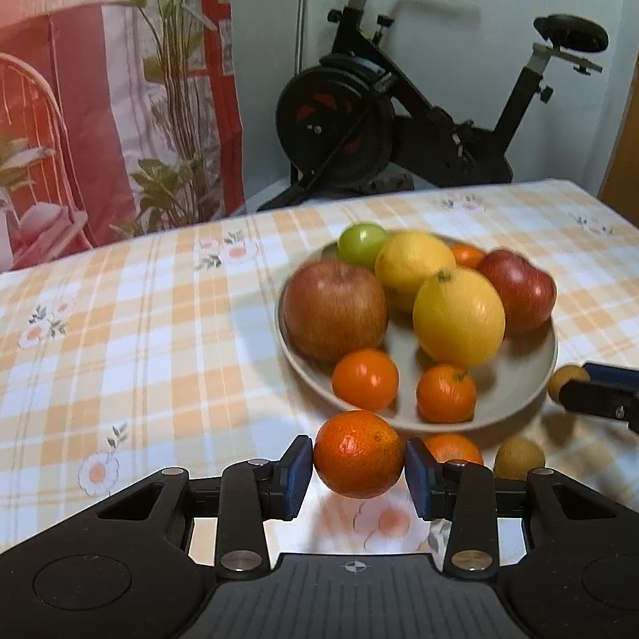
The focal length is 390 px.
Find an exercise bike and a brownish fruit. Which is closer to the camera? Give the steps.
Exercise bike: at (339, 124), depth ≈ 114.8 cm
Brownish fruit: at (333, 304), depth ≈ 21.8 cm
Compare the depths: 21.8 < 114.8
Closer to the camera: brownish fruit
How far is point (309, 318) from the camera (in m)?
0.222
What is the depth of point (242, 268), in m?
0.329
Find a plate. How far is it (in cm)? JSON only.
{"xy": [519, 370], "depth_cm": 25.1}
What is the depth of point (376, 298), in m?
0.228
